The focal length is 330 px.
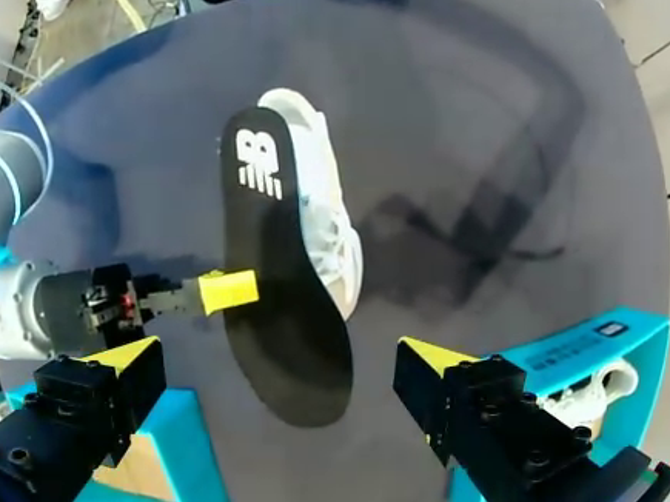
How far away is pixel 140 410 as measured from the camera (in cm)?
7.6

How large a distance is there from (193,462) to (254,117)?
1.570 ft

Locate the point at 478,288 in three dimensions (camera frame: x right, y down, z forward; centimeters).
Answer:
(20.8, 5.7, 43.8)

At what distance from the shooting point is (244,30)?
42.3cm

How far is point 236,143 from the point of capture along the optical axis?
0.233 m

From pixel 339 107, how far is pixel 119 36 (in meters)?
1.636

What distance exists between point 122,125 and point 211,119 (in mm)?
174

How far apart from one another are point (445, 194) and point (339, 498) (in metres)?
0.531

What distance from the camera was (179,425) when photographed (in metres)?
0.378

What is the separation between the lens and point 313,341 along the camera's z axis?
0.765ft

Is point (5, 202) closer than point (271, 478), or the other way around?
point (5, 202)

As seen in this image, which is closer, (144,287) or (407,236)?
(144,287)

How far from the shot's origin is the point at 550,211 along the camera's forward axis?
43.1 centimetres

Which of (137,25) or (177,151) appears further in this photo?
(137,25)

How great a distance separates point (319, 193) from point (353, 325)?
0.220 metres

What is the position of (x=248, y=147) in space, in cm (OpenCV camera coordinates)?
(-6.5, -7.9, 23.4)

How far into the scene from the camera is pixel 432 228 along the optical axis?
0.435 m

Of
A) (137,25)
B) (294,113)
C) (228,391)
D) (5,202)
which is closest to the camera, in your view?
(5,202)

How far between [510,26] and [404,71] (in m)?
0.252

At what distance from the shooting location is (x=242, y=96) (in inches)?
16.90

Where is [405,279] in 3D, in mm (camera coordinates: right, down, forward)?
(97, 40, 439)

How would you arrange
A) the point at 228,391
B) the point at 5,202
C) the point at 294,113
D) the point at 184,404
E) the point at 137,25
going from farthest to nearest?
the point at 137,25, the point at 228,391, the point at 184,404, the point at 294,113, the point at 5,202

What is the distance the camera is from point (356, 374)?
1.462 ft
